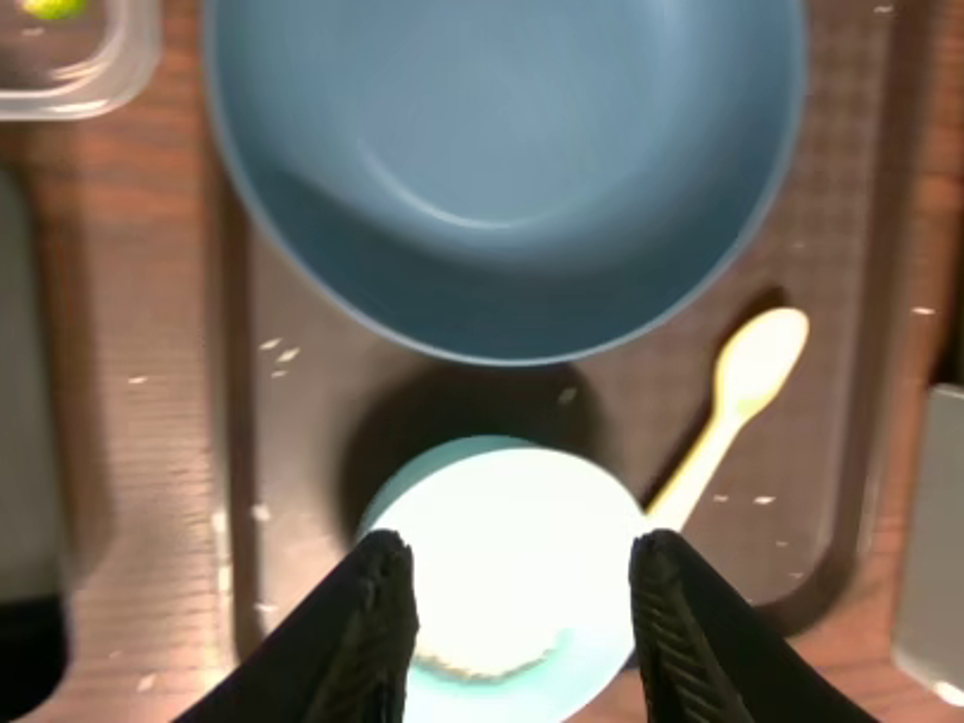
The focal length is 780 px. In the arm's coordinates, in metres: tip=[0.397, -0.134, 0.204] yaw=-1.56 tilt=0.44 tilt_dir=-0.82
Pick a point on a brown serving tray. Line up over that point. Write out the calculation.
Brown serving tray: at (332, 415)
Where the gripper would land: (345, 323)
Gap right in the picture ≈ 0.000 m
Gap up in the picture ≈ -0.045 m
Picture right, in the arm's axes = (cos(yaw), sin(yaw)) = (cos(-1.56), sin(-1.56)) = (0.011, -1.000)
Picture up, in the arm's axes = (-sin(yaw), cos(yaw)) = (1.000, 0.011)
Move = gap right × picture right + gap up × picture up = 0.000 × (0.011, -1.000) + (-0.045) × (1.000, 0.011) = (-0.045, 0.000) m
Goal = tip + move = (0.397, -0.134) + (-0.045, 0.000) = (0.352, -0.134) m
Distance to move = √((-0.045)² + 0.000²) = 0.045 m
Lined up to begin with (within 0.02 m)? 0.045 ≥ 0.02, so no
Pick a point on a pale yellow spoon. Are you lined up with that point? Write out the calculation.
Pale yellow spoon: at (760, 353)
Where the gripper would land: (345, 323)
Gap right in the picture ≈ 0.182 m
Gap up in the picture ≈ -0.030 m
Picture right, in the arm's axes = (cos(yaw), sin(yaw)) = (cos(-1.56), sin(-1.56)) = (0.011, -1.000)
Picture up, in the arm's axes = (-sin(yaw), cos(yaw)) = (1.000, 0.011)
Move = gap right × picture right + gap up × picture up = 0.182 × (0.011, -1.000) + (-0.030) × (1.000, 0.011) = (-0.028, -0.182) m
Goal = tip + move = (0.397, -0.134) + (-0.028, -0.182) = (0.369, -0.316) m
Distance to move = √((-0.028)² + (-0.182)²) = 0.184 m
Lined up (within 0.02 m)? 0.184 ≥ 0.02, so no
